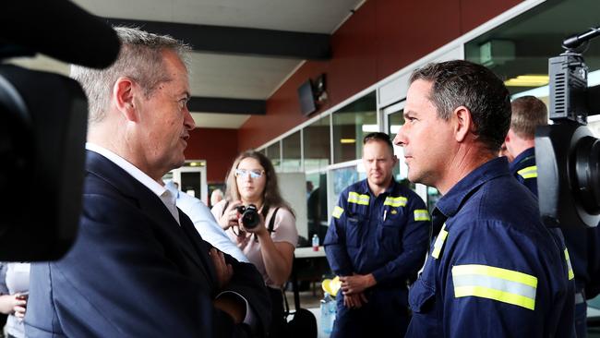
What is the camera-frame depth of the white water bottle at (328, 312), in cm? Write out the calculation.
Edges: (328, 293), (325, 335)
Physical size across the view: about 24.5 cm
Size in pixels = sqrt((328 - 325)^2 + (335 - 293)^2) = 42 px
Focal length: about 480 px
Distance from the camera = focal length * physical size / size in pixels = 480 * 24.5 / 42 = 280.0 cm
